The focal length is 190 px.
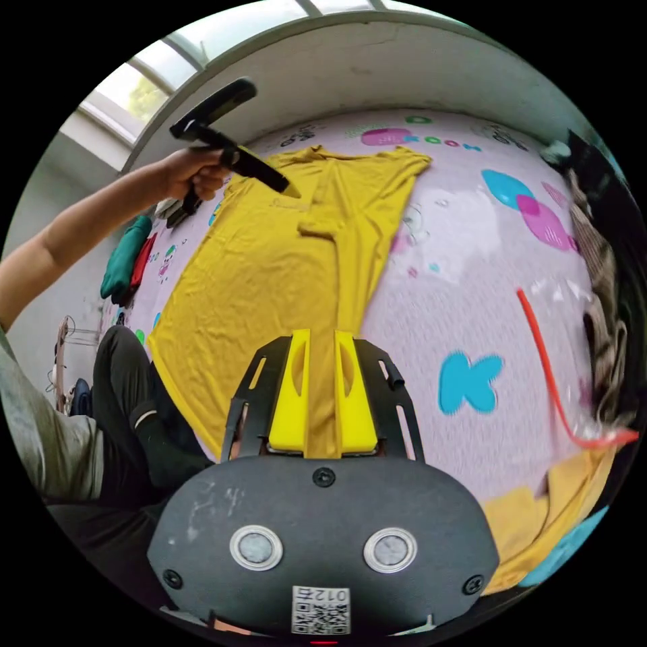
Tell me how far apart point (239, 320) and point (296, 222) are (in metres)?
0.246

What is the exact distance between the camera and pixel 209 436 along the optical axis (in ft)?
1.090

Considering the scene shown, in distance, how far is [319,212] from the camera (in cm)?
35.9

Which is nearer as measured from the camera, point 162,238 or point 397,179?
point 397,179

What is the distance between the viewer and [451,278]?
0.252m

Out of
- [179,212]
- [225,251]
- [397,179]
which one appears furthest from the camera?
[179,212]

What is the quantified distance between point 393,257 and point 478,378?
9.09 inches

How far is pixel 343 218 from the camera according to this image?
332mm

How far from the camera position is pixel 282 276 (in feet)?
1.170

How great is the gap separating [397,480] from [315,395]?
248mm

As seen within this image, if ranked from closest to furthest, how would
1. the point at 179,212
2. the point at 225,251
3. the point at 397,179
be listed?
the point at 397,179, the point at 225,251, the point at 179,212

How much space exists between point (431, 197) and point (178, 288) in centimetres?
72.7

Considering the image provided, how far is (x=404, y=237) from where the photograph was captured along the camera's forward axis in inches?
11.53

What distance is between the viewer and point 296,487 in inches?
1.58

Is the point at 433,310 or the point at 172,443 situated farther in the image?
the point at 172,443

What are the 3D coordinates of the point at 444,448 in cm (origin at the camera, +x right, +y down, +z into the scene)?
(17.6, 17.1, 20.5)

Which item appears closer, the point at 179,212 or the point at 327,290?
the point at 327,290

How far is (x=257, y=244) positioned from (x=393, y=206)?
1.002 ft

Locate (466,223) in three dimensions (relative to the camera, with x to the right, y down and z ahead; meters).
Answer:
(0.270, -0.196, 0.257)

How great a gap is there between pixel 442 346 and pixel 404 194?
290 mm

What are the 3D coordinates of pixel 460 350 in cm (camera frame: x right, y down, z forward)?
(20.0, 3.1, 22.9)

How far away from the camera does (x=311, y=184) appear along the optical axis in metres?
0.402

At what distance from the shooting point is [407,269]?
0.280 meters
